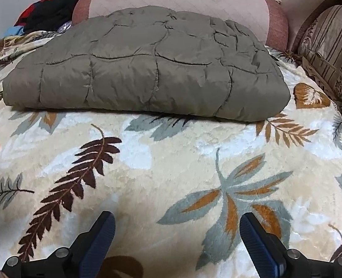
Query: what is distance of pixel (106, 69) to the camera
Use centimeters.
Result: about 24.7 cm
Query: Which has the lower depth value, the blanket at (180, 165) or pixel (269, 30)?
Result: the blanket at (180, 165)
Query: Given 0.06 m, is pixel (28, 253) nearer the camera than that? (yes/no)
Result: no
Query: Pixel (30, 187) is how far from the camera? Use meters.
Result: about 0.199 m
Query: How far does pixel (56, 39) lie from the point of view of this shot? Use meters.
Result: about 0.333 m
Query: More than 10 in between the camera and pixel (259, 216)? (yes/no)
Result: no
